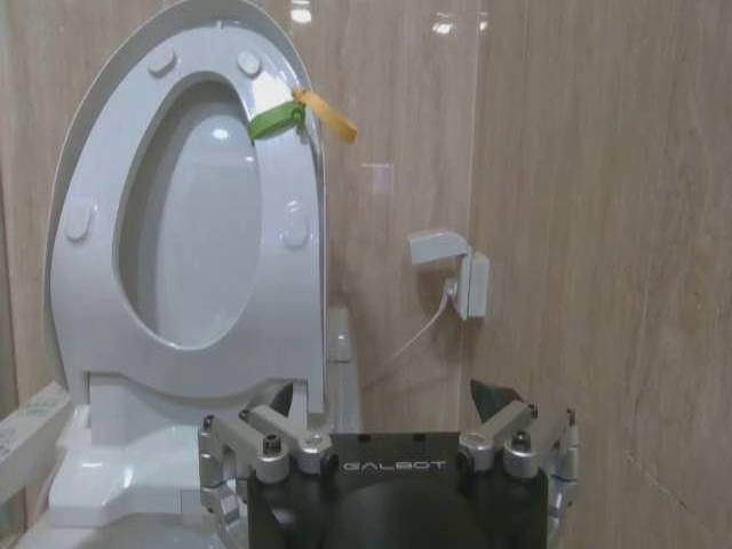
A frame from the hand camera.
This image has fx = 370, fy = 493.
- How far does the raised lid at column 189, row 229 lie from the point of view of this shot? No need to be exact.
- 22 inches.
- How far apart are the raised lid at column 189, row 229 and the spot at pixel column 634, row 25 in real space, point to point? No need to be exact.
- 23 inches.
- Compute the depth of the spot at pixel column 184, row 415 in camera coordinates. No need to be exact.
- 22 inches.
